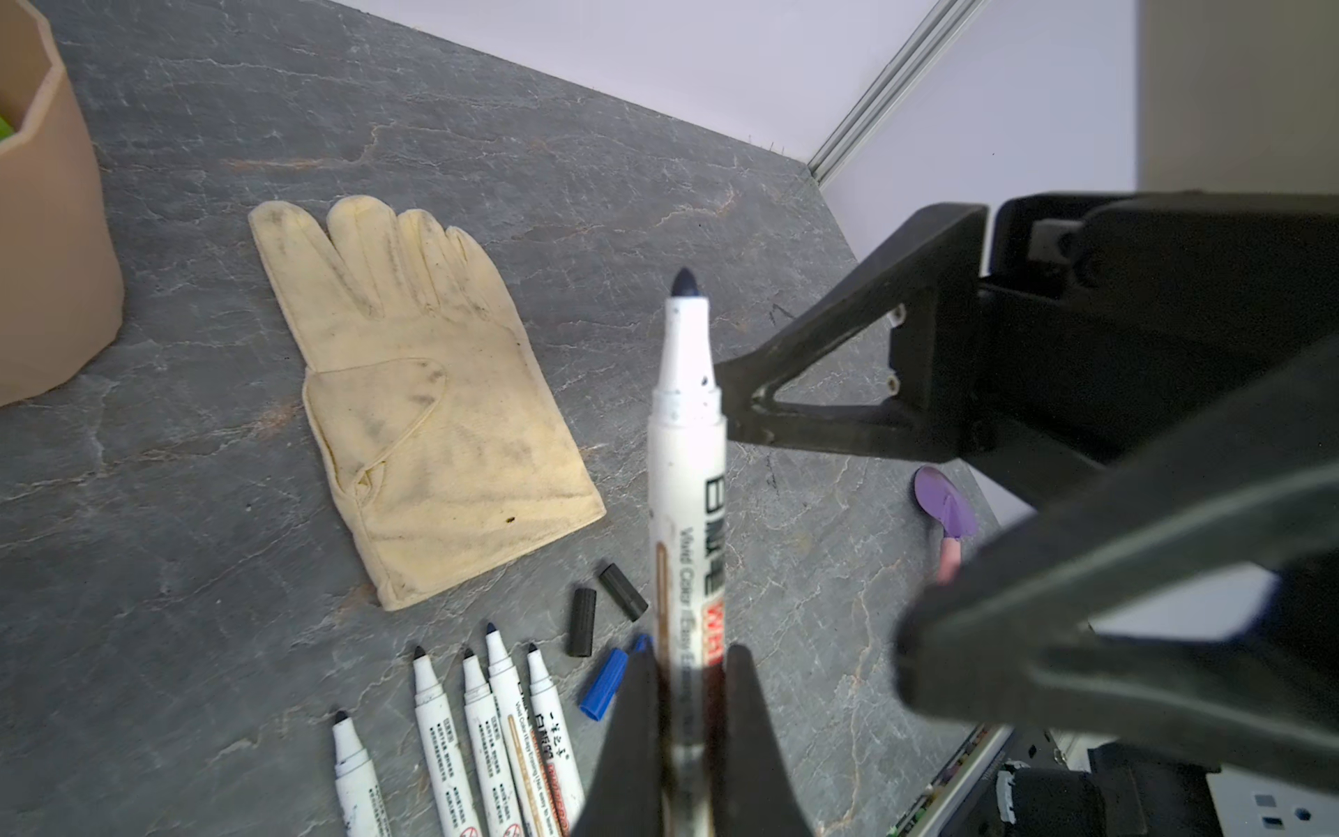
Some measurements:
Which one is closer up, the glove at (457,478) or the white plastic marker pen at (685,431)?
the white plastic marker pen

How long is the glove at (457,478) from one end to the other?
0.241 meters

Does the glove at (457,478) measure wider than 0.3 meters across?
no

Estimate how far from the lens the blue cap at (597,699) is.
0.256 meters

